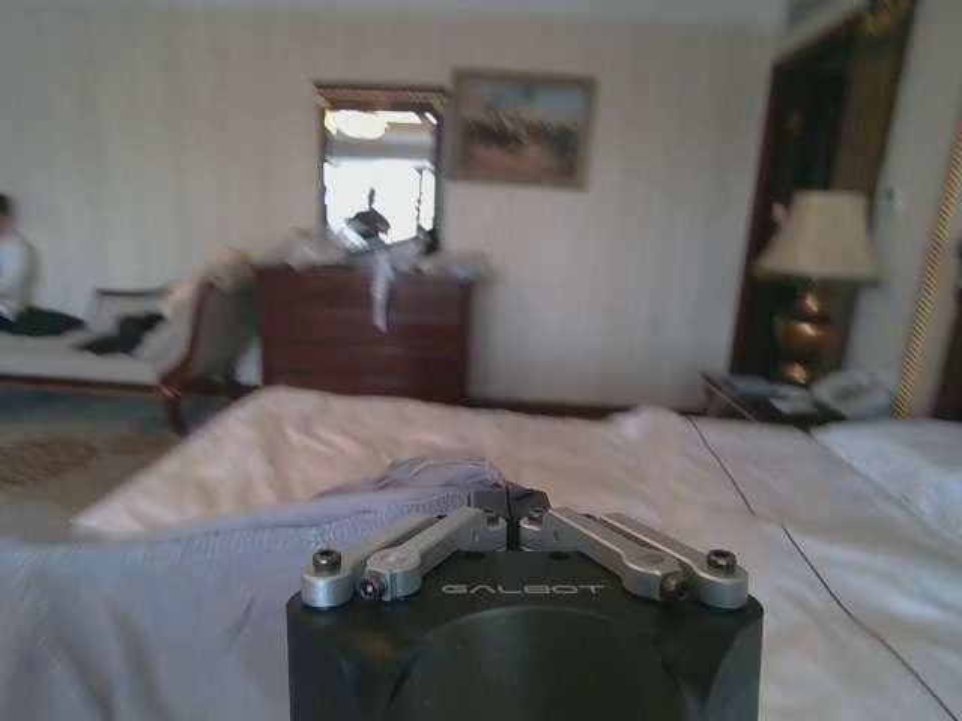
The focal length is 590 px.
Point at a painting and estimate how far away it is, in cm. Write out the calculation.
Position in the image: (522, 126)
Edge pixels: (452, 123), (590, 132)
Apparent size = sqrt((590 - 452)^2 + (132 - 123)^2) = 138 px
True size ≈ 79.6 cm
Depth = focal length * true size / apparent size = 590 * 79.6 / 138 = 340.3 cm
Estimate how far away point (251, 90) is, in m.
3.41
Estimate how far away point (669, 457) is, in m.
1.33
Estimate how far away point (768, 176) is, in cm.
326.8
